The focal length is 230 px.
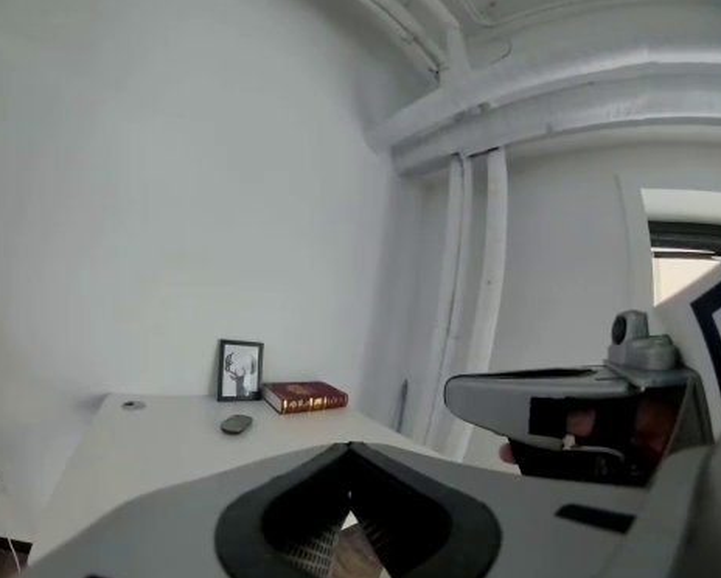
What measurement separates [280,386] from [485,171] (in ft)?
4.21

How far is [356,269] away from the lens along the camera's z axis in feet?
3.51

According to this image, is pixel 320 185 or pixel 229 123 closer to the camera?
pixel 229 123

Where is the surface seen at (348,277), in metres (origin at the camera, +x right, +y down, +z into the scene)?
(-0.051, -0.052, 1.039)

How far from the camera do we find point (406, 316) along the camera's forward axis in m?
1.30

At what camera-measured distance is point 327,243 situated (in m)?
0.97

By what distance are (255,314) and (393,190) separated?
969 mm

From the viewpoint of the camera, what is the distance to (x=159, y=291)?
0.56 m

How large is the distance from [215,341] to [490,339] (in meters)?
0.98

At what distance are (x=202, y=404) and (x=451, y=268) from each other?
106.7cm

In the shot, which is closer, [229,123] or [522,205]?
[229,123]

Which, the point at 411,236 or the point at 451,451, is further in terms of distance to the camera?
the point at 411,236

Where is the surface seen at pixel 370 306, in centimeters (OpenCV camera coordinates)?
(4.9, 8.5, 112.2)

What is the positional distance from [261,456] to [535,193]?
1410 mm

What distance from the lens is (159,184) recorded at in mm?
560

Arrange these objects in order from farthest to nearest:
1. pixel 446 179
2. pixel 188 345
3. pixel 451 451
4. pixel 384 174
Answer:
pixel 446 179 → pixel 384 174 → pixel 451 451 → pixel 188 345

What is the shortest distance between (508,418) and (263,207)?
0.89 meters

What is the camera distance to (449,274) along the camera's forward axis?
39.54 inches

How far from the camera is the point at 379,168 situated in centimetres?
119.5

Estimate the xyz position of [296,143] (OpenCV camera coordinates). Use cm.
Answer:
(-25.1, -60.1, 87.8)

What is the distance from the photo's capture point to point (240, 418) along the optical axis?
0.51m

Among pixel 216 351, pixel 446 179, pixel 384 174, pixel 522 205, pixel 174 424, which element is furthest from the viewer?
pixel 446 179

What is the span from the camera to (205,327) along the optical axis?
649mm
